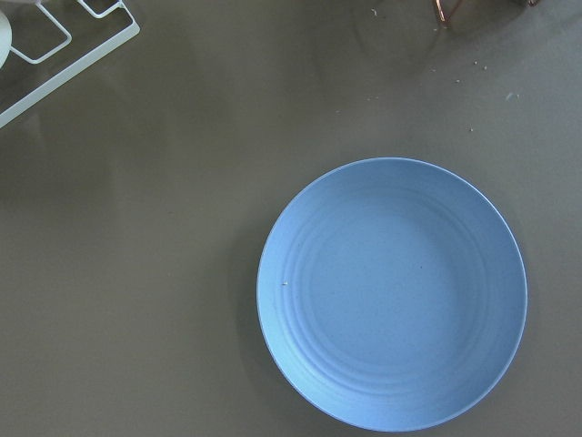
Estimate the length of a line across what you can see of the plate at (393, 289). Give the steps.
True size ≈ 22.7 cm
Opposite edges: (257, 294), (526, 294)
Size in the image = 526 − 257 = 269 px
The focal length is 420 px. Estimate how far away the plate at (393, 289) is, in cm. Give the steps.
Depth = focal length × true size ÷ size in the image = 420 × 22.7 ÷ 269 = 35.4 cm
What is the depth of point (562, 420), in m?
0.364
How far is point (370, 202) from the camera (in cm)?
38.3
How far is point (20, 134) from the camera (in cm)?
39.2
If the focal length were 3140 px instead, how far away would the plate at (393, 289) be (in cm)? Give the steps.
Depth = focal length × true size ÷ size in the image = 3140 × 22.7 ÷ 269 = 265.0 cm
